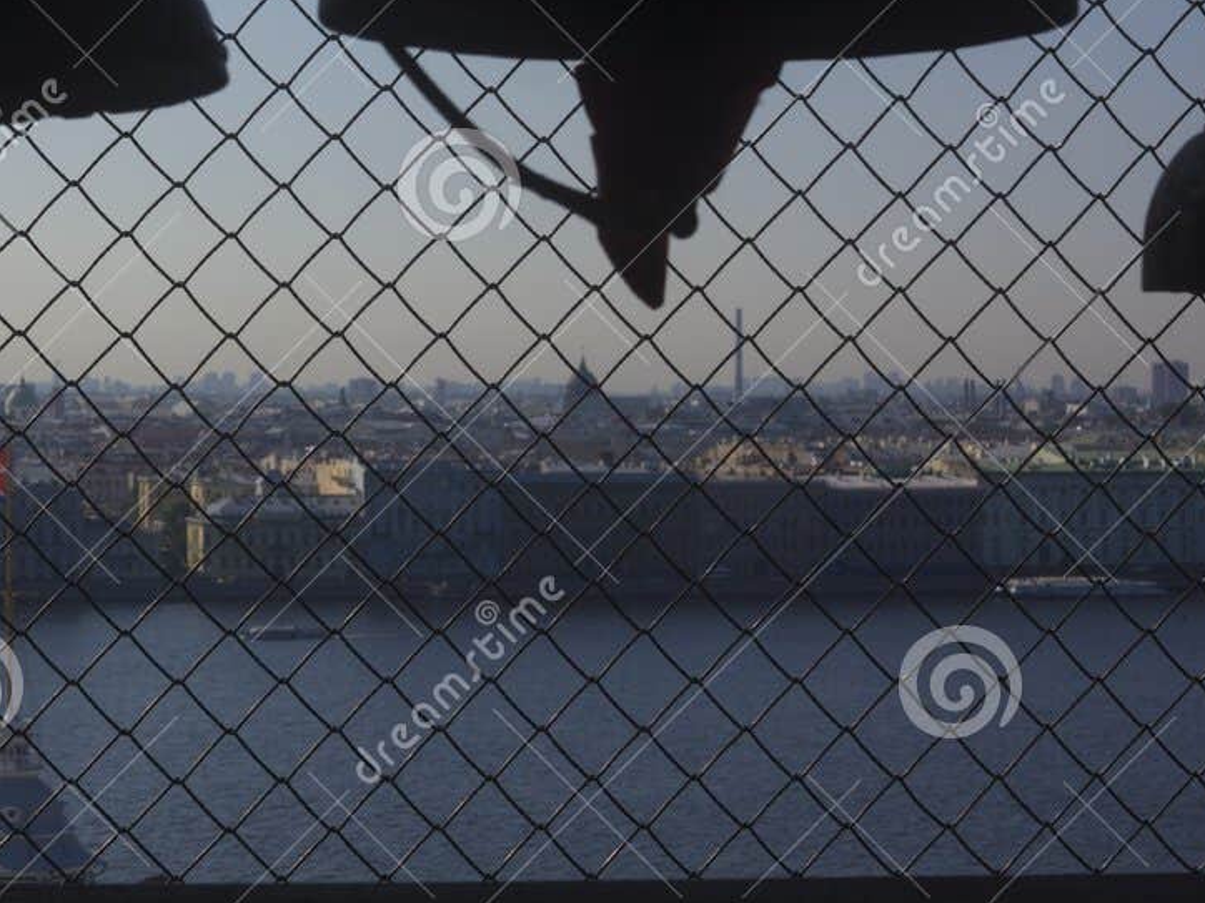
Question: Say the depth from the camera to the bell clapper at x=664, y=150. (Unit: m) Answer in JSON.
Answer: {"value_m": 1.57}

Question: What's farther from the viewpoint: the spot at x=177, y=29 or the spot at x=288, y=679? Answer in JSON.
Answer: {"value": "spot at x=288, y=679"}

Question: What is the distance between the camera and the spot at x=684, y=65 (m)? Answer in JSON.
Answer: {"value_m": 1.58}

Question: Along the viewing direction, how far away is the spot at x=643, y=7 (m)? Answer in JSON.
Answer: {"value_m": 1.59}

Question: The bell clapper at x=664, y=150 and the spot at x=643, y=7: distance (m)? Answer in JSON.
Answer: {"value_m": 0.09}

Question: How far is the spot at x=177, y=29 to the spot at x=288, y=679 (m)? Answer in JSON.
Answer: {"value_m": 0.71}

